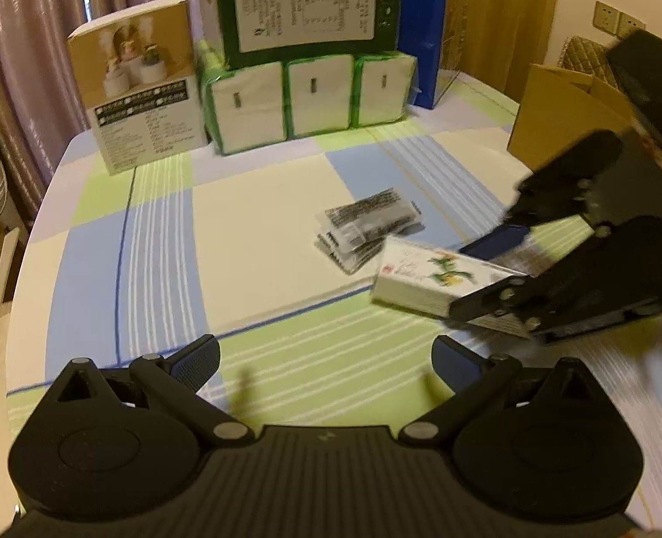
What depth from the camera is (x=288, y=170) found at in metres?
0.322

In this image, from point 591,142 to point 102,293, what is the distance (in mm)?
374

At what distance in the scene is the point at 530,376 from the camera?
8.1 cm

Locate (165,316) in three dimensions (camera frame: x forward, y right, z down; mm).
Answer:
(213, -120, 35)

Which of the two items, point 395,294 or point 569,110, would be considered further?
point 569,110

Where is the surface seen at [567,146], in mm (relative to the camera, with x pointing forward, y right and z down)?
(282, 271, -138)

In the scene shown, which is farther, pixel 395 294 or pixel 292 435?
pixel 395 294

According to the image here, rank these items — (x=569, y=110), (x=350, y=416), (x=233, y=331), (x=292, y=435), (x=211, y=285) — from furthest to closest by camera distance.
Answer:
1. (x=569, y=110)
2. (x=211, y=285)
3. (x=233, y=331)
4. (x=350, y=416)
5. (x=292, y=435)

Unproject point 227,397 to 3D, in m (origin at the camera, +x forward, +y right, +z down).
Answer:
(0.181, -0.063, 0.078)

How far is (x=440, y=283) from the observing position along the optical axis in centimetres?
20.2

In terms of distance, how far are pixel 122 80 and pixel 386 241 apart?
31.1 cm

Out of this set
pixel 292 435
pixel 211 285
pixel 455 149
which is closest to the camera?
pixel 292 435

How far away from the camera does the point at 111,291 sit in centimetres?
22.2

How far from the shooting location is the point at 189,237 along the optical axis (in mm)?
261

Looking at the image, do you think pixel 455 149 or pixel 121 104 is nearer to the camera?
pixel 121 104

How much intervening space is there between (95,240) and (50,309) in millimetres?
83

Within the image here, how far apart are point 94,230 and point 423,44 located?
469 millimetres

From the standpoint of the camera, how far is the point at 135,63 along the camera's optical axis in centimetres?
24.1

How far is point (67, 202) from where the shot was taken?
0.955ft

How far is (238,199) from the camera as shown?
293 millimetres

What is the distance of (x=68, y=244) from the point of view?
25.1cm

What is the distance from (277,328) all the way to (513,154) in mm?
370

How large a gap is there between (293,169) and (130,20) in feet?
0.799
